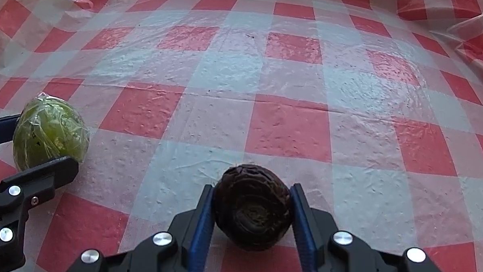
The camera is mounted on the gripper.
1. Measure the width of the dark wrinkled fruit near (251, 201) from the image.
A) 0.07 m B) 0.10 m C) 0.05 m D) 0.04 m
D
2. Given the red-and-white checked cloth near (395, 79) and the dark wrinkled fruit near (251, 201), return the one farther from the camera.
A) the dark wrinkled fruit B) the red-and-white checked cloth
B
